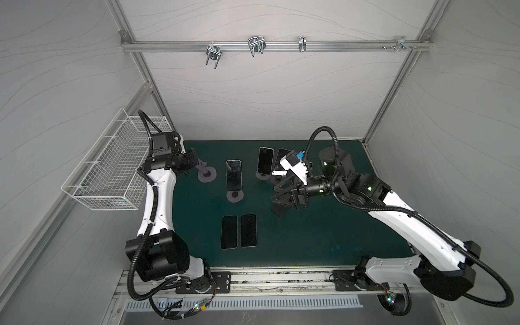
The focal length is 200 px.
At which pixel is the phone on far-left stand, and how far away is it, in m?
(233, 171), 0.935 m
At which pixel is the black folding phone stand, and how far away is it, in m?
(280, 210), 0.934 m
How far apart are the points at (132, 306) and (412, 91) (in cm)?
142.4
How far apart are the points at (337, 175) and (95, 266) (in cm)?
81.4
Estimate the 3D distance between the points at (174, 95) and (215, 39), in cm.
37.2
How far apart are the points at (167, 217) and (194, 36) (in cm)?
73.7
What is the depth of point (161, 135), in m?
0.595
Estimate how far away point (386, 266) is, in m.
0.580
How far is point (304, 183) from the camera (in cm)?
52.3
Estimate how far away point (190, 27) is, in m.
0.799
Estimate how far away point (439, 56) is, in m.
0.777
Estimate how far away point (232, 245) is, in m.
0.830
